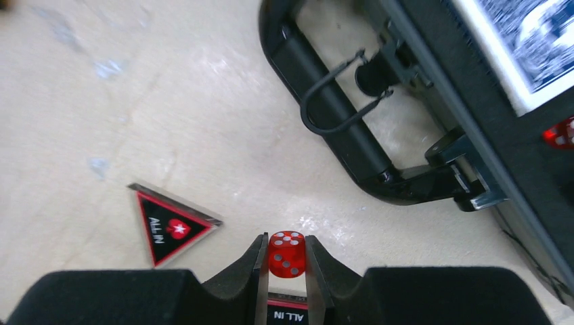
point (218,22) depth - 7.1 inches
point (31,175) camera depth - 8.7 inches
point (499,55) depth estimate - 4.4 inches
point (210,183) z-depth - 8.0 inches
